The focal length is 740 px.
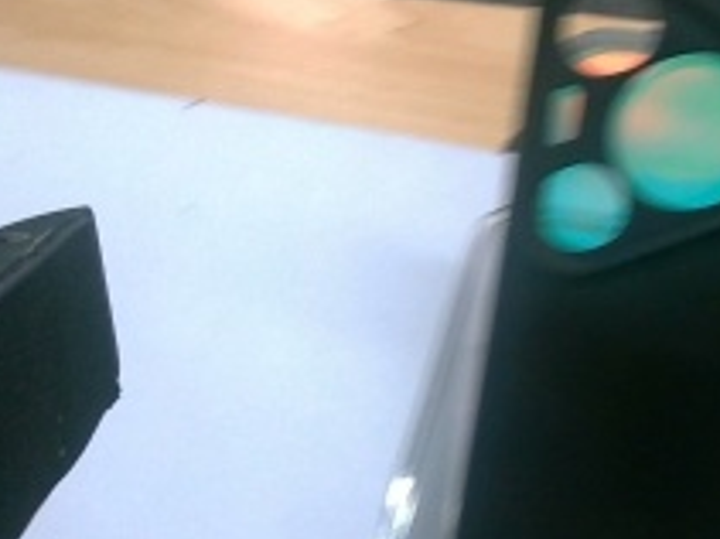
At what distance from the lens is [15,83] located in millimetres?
356

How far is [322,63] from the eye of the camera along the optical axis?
0.352 m

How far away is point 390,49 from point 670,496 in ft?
0.819

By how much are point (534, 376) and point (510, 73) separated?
0.643ft

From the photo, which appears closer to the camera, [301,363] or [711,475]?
[711,475]

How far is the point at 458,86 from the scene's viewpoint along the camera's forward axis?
0.323 m

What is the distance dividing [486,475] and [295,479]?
73 millimetres

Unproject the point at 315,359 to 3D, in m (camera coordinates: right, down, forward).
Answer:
(-0.014, 0.029, 0.245)

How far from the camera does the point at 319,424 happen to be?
233 millimetres

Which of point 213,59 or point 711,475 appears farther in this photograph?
point 213,59

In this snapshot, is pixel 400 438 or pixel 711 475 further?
pixel 400 438

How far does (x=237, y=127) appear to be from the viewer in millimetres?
310

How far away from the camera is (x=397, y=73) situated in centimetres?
33.7

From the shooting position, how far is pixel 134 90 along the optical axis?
1.101 ft

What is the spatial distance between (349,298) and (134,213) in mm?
100

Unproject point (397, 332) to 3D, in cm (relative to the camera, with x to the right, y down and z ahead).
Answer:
(1.3, 2.1, 24.3)

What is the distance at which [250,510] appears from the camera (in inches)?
8.83
